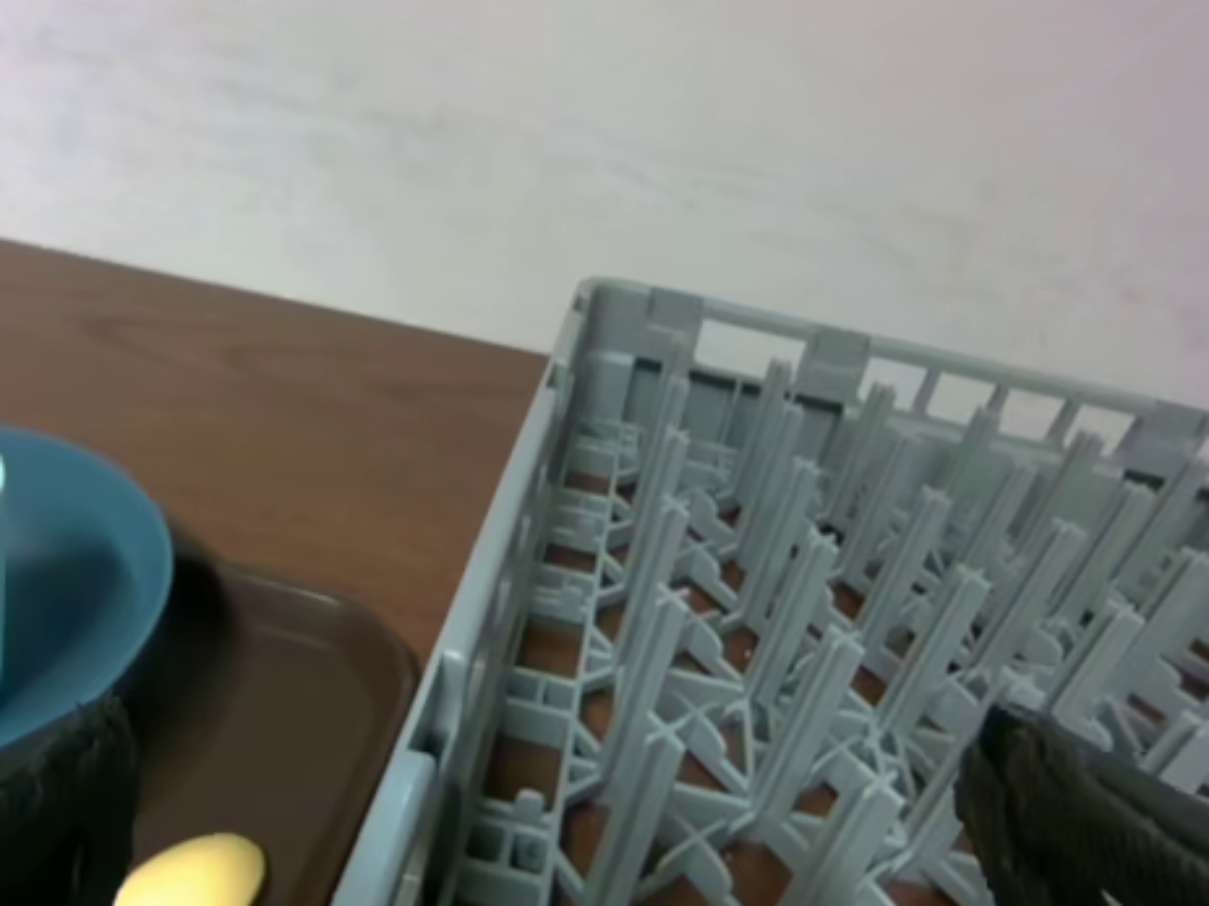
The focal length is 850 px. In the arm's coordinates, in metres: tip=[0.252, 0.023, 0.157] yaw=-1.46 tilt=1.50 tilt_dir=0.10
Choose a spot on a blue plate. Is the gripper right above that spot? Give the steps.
Blue plate: at (87, 523)
Where the gripper would land: below the picture
Gap right in the picture ≈ -0.161 m
Gap up in the picture ≈ 0.208 m
Picture right, in the arm's axes = (cos(yaw), sin(yaw)) = (cos(-1.46), sin(-1.46)) = (0.111, -0.994)
Picture up, in the arm's axes = (-sin(yaw), cos(yaw)) = (0.994, 0.111)
Move = gap right * picture right + gap up * picture up = -0.161 * (0.111, -0.994) + 0.208 * (0.994, 0.111) = (0.189, 0.183) m
New position = tip + move = (0.252, 0.023) + (0.189, 0.183) = (0.441, 0.206) m
Length of the move = sqrt(0.189^2 + 0.183^2) = 0.263 m
Lined up (within 0.02 m)? 0.263 >= 0.02, so no
